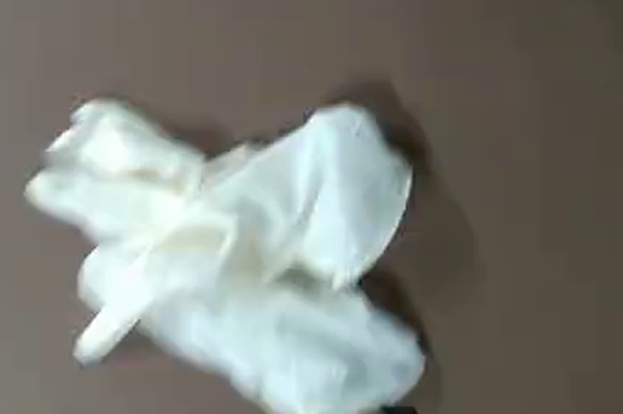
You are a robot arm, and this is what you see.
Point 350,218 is 2.0 cm above the table.
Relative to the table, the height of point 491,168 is 0.0 cm.
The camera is 35.7 cm above the table.
